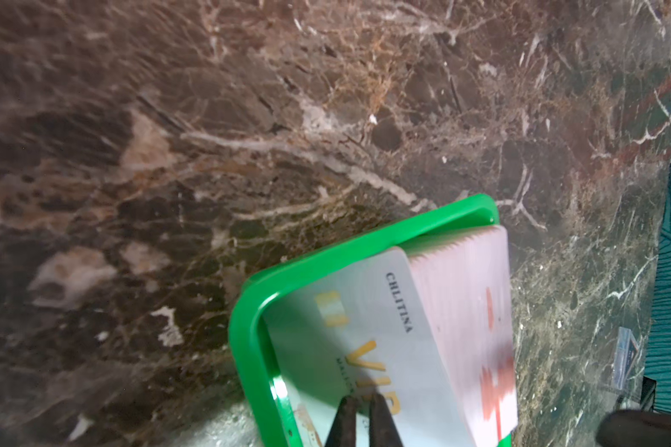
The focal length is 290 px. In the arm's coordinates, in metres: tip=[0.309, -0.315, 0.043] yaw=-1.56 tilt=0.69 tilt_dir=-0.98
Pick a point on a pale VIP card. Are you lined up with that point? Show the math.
Pale VIP card: at (370, 344)
Where the gripper would land if it went straight down: (316, 373)
Offset right in the picture ≈ 0.000 m
Offset up in the picture ≈ 0.025 m
Picture right, in the arm's axes = (cos(yaw), sin(yaw)) = (cos(-1.56), sin(-1.56)) = (0.011, -1.000)
Picture up, in the arm's axes = (-sin(yaw), cos(yaw)) = (1.000, 0.011)
Move = offset right * picture right + offset up * picture up = 0.000 * (0.011, -1.000) + 0.025 * (1.000, 0.011) = (0.025, 0.000) m
Goal = tip + move = (0.309, -0.315) + (0.025, 0.000) = (0.334, -0.315) m
Distance to move = sqrt(0.025^2 + 0.000^2) = 0.025 m
Lined up (within 0.02 m)? 0.025 >= 0.02, so no
